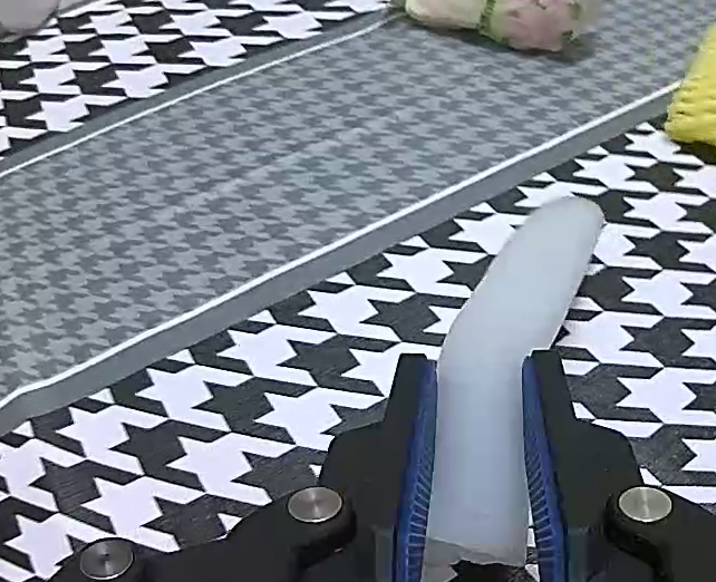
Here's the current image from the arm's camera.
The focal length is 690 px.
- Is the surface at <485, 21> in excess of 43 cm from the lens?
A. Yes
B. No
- B
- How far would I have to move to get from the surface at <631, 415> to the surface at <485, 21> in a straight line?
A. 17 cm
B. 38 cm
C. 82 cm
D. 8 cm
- A
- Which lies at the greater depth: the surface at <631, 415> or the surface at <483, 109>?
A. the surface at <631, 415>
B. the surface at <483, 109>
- B
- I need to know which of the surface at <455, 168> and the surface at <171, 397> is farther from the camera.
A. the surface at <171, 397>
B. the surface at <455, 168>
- B
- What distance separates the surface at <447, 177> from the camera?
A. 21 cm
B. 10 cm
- A
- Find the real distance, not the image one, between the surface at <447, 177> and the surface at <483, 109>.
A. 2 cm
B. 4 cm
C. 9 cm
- B
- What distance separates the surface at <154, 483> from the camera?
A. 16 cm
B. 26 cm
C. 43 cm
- A
